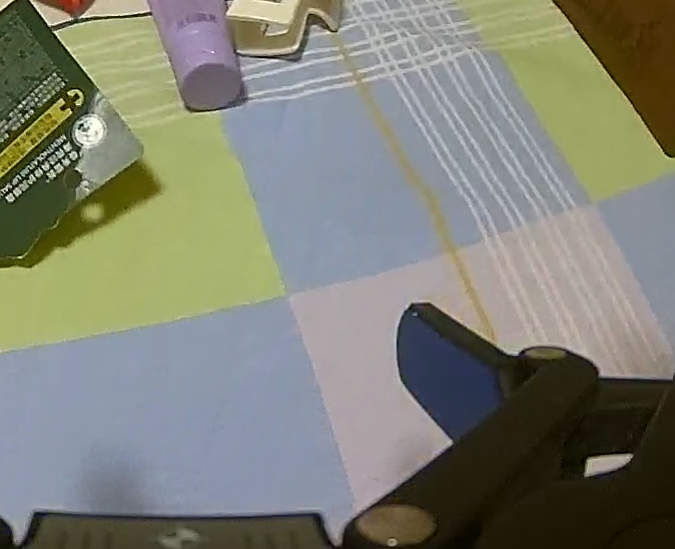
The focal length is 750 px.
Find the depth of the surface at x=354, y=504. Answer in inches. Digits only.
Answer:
9.8
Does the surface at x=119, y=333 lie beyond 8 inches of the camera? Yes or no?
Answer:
Yes.
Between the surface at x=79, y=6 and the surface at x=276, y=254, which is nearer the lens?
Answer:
surface at x=276, y=254
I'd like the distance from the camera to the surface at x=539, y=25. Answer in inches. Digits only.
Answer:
14.7
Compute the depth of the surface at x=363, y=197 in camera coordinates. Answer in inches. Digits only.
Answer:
12.2
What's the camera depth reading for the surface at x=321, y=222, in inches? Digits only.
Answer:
11.8
